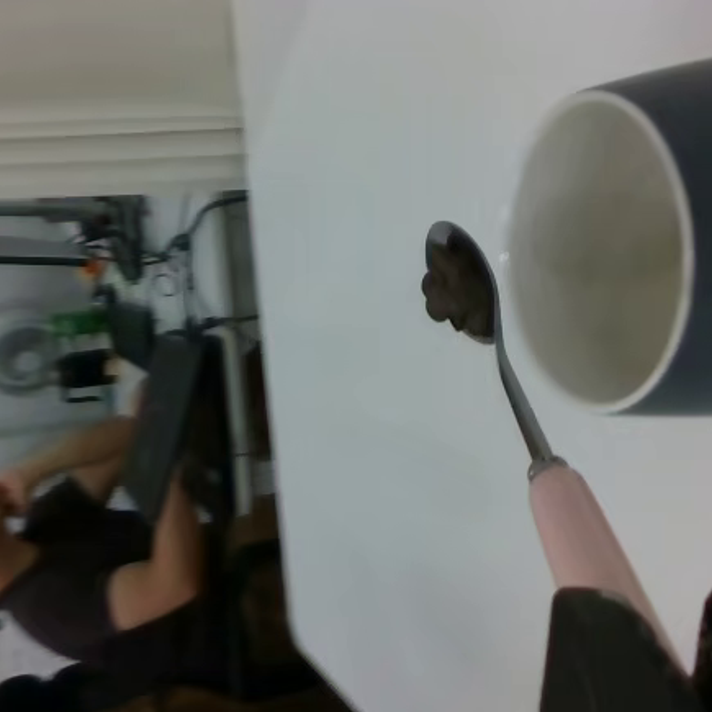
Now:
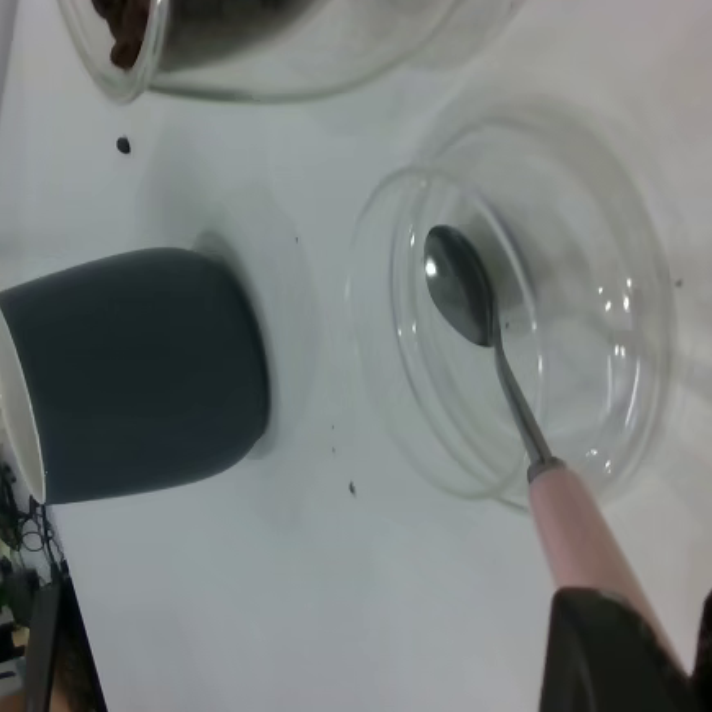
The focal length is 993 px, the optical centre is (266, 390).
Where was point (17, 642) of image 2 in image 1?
[107, 371]
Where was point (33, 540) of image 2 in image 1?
[164, 284]
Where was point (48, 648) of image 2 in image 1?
[180, 405]
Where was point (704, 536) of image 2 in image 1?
out of view
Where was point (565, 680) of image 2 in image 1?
on the gripper
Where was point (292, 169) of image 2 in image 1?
out of view
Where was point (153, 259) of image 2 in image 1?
out of view
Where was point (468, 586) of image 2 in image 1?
out of view
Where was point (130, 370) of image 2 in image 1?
out of view
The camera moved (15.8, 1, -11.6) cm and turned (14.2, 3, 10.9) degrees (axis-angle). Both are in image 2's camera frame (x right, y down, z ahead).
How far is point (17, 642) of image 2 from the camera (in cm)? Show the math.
In image 1: (107, 371)
Lens distortion: small
With the camera's turn undone = (107, 371) rotated by (-14.2, -3, -10.9) degrees = (71, 658)
Disparity in x = 71 - 17 = 54 px
Pixels from centre = 71 - 266 = -195 px
Depth = (focal length × move right - pixels from centre × move ahead) / disparity = (993 × 15.8 - (-195) × (-11.6)) / 54 = (15689.4 - 2262) / 54 = 13427.4 / 54 = 248.7 cm
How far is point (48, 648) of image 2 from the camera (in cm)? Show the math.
In image 1: (180, 405)
Lens distortion: small
With the camera's turn undone = (180, 405) rotated by (-14.2, -3, -10.9) degrees = (152, 679)
Disparity in x = 152 - 48 = 104 px
Pixels from centre = 152 - 266 = -114 px
Depth = (focal length × move right - pixels from centre × move ahead) / disparity = (993 × 15.8 - (-114) × (-11.6)) / 104 = (15689.4 - 1322.4) / 104 = 14367 / 104 = 138.1 cm
